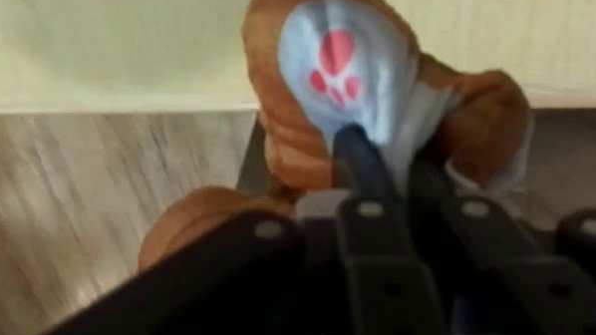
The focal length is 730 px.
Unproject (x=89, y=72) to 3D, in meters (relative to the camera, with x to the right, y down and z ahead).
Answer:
(-0.143, -0.065, 0.488)

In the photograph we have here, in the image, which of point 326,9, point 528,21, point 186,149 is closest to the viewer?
point 326,9

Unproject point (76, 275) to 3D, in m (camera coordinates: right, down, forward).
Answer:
(-0.647, 0.314, 2.122)

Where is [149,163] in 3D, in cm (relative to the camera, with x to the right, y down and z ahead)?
(-36.2, -1.1, 175.4)

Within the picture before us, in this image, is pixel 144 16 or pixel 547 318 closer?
pixel 547 318

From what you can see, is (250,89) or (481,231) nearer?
(481,231)

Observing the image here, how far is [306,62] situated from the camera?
16.0cm

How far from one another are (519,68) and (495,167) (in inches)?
11.04

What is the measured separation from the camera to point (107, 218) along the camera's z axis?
1927mm

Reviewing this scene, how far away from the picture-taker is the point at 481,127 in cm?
15.8

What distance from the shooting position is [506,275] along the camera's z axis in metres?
0.107

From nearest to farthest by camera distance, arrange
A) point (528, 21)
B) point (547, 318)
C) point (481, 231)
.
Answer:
1. point (547, 318)
2. point (481, 231)
3. point (528, 21)

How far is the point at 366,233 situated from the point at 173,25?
1.159ft

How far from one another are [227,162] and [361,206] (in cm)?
157.3

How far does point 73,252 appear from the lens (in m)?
2.055

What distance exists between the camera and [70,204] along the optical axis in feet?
6.314

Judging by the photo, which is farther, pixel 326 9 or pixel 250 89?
pixel 250 89

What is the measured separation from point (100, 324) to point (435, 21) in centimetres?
34.8

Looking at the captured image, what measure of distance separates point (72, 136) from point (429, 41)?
58.19 inches

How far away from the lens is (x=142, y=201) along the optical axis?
1850 mm

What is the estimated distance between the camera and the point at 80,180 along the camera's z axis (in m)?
1.853

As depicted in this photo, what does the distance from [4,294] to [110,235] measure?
54.6 cm

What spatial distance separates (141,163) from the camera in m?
1.762
